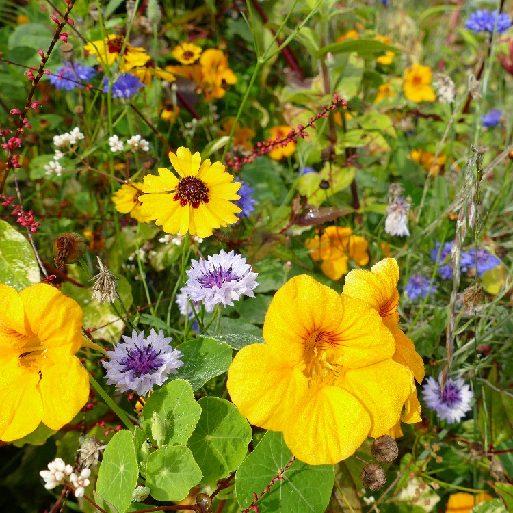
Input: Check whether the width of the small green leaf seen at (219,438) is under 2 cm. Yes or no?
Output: No.
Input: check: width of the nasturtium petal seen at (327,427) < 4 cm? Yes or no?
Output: Yes.
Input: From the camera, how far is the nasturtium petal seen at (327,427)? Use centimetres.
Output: Around 20 cm.
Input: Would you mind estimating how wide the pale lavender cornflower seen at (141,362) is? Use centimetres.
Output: Around 3 cm.
